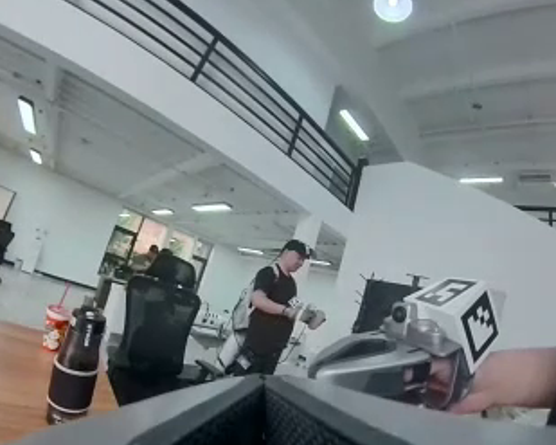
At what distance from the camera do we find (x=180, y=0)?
236.2 cm

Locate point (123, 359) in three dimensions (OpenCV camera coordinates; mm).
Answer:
(-919, 815, 1359)

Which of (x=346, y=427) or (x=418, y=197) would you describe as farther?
(x=418, y=197)

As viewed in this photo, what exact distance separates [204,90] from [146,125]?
3.228 feet

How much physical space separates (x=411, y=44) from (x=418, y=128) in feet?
7.526

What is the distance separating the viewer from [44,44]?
4.895ft

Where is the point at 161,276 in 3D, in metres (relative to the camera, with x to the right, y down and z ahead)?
(-0.766, 0.352, 1.662)

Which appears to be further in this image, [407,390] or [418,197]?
[418,197]

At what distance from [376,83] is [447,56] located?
1.425 metres

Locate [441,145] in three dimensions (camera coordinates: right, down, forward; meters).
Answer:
(4.042, -1.937, 6.153)

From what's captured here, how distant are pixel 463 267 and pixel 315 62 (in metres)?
3.702

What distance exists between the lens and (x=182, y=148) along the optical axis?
11.036 feet

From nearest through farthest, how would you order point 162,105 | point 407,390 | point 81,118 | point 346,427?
1. point 346,427
2. point 407,390
3. point 162,105
4. point 81,118

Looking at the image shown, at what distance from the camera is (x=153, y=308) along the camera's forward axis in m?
1.554

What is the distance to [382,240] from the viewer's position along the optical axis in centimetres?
378.2

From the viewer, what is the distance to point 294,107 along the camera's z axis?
359.3 centimetres

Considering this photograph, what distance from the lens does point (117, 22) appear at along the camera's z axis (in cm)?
204.2

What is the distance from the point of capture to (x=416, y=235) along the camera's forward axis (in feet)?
11.356

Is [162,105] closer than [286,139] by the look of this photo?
Yes

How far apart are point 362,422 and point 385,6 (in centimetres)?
441.7

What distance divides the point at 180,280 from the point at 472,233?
3.295 meters

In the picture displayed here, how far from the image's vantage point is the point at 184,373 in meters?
1.670

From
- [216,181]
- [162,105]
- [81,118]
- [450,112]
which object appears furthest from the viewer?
[450,112]
